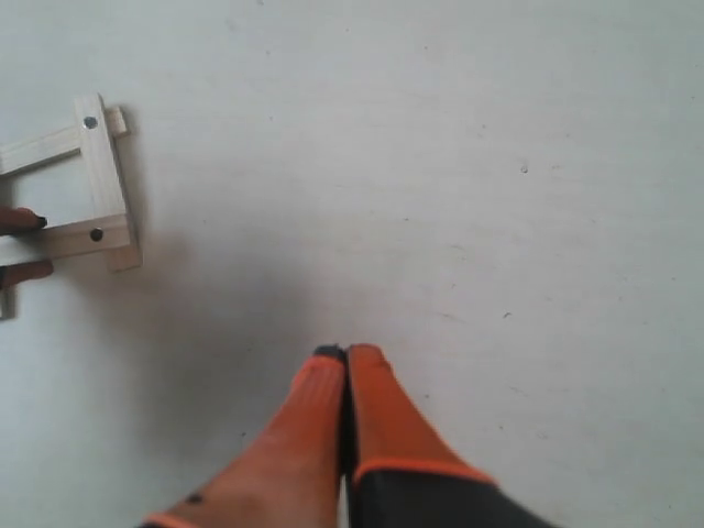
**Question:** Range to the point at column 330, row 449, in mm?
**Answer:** Roughly 78 millimeters.

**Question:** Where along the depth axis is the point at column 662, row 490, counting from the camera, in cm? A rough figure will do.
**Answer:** Roughly 29 centimeters.

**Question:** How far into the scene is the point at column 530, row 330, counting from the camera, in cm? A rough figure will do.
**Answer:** Roughly 31 centimeters.

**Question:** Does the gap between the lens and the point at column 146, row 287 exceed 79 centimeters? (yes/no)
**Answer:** No.

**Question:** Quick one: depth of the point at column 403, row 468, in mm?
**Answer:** Roughly 72 millimeters.

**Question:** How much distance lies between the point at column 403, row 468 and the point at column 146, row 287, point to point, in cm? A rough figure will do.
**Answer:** Roughly 28 centimeters.

